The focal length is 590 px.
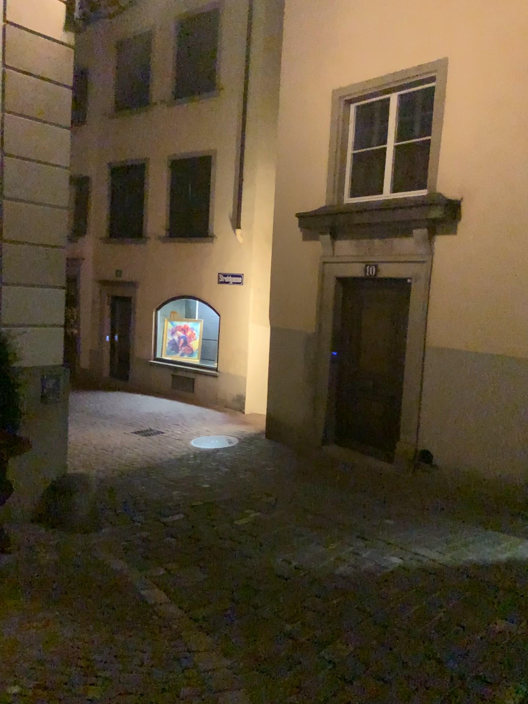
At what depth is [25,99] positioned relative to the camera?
4.44 m

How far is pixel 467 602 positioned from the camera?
12.0ft

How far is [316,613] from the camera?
345 centimetres

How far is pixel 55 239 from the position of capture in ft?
15.2

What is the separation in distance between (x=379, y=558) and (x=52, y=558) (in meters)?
2.31

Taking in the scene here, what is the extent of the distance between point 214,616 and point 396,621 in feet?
3.43

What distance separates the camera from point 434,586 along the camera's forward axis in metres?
3.86

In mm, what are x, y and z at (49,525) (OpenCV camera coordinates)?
(-1683, 1427, 4617)

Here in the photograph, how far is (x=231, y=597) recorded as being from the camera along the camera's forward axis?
11.9 feet

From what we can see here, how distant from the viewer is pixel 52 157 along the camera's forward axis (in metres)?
4.58

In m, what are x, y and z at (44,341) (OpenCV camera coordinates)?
(-1.74, -0.03, 4.66)

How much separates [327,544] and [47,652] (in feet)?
7.62

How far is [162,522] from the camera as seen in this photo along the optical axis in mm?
4883

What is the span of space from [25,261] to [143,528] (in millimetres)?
2304

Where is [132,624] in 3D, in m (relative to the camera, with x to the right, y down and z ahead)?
(-0.71, 1.52, 3.19)

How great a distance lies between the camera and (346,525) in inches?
196
